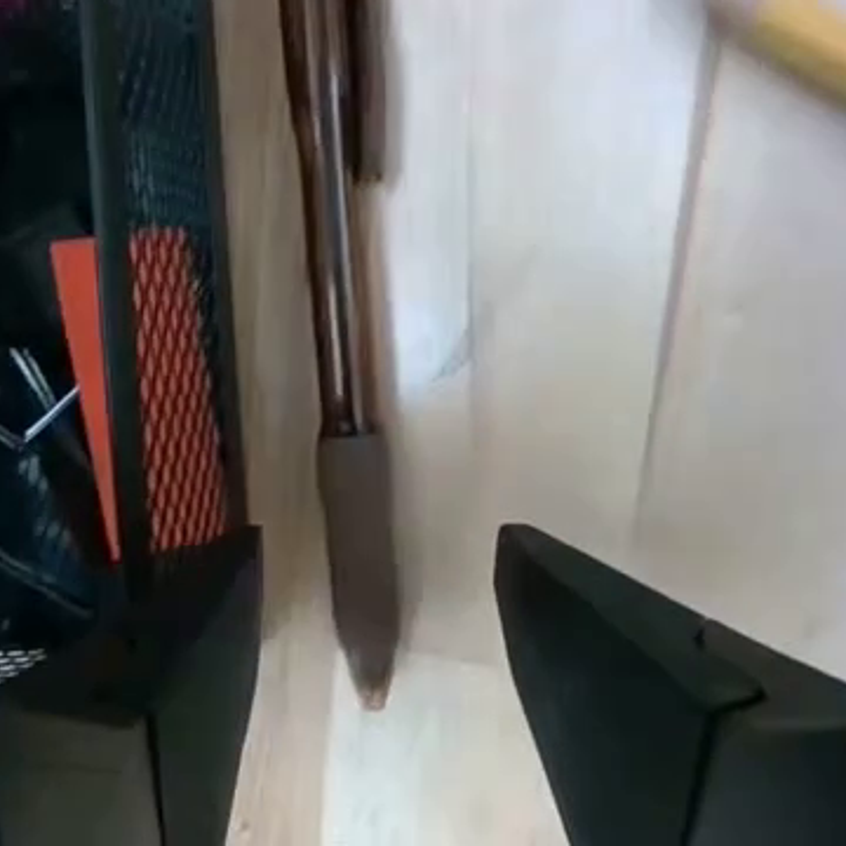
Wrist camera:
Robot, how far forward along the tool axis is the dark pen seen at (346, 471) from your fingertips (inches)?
0.5in
